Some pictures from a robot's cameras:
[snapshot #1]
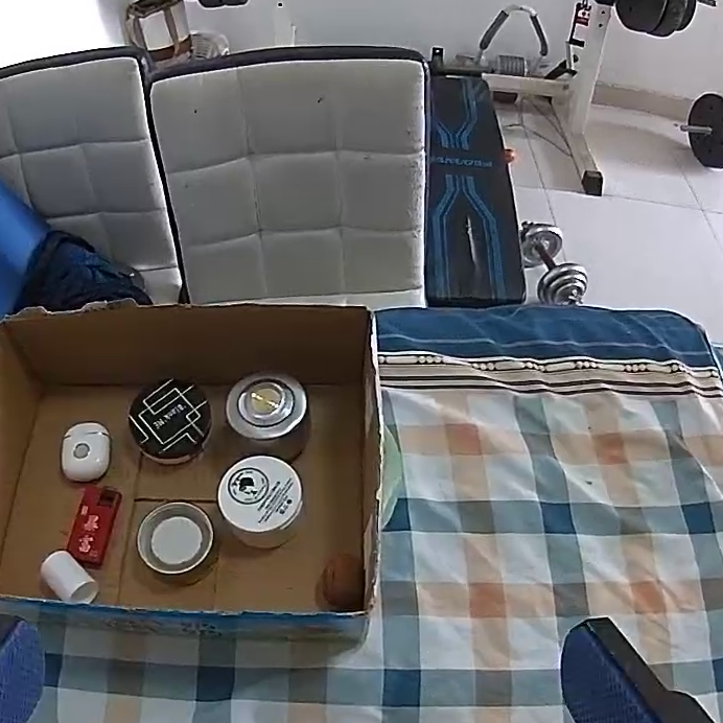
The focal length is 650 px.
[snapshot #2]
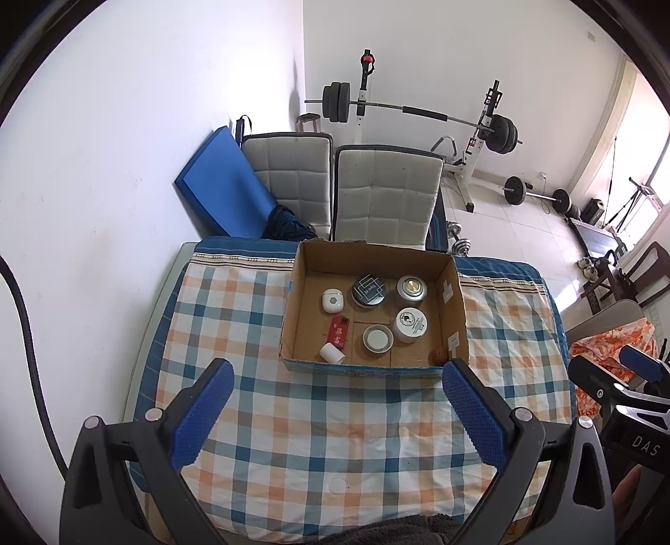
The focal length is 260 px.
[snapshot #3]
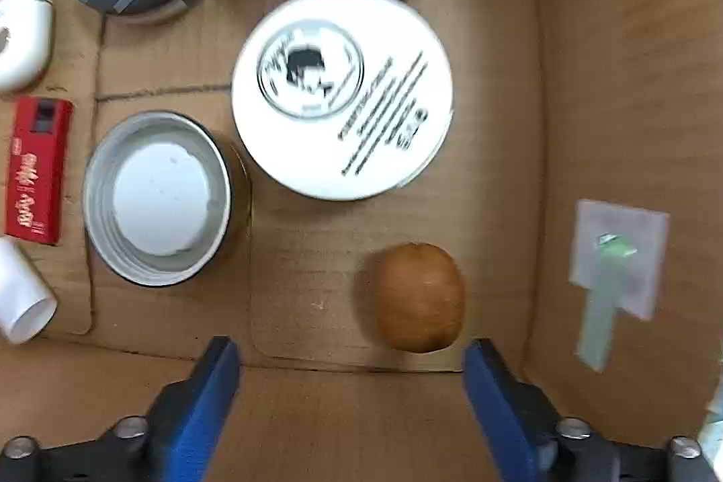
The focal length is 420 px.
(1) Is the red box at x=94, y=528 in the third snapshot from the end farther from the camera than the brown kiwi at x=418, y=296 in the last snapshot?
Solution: yes
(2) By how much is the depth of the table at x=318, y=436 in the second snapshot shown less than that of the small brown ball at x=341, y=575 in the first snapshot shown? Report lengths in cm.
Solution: 9.2 centimetres
